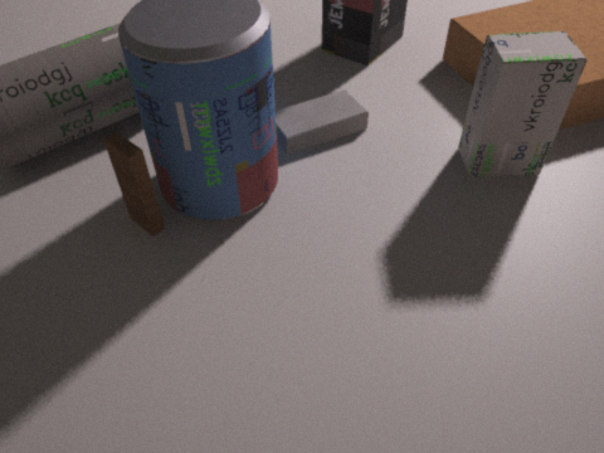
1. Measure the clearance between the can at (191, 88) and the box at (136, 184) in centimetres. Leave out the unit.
1.2
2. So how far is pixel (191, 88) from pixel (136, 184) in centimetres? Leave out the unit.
6.3
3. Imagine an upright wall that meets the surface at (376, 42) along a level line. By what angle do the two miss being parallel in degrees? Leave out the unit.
0
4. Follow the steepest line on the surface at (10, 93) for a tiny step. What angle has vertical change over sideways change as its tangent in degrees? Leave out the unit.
37
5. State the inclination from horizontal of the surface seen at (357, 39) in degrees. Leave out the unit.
90
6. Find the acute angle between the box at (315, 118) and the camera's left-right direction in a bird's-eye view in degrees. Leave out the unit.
27
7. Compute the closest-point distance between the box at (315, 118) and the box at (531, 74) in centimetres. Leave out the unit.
6.1
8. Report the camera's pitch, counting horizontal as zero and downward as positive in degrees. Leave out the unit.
47
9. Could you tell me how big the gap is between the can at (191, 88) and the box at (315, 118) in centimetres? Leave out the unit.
1.2
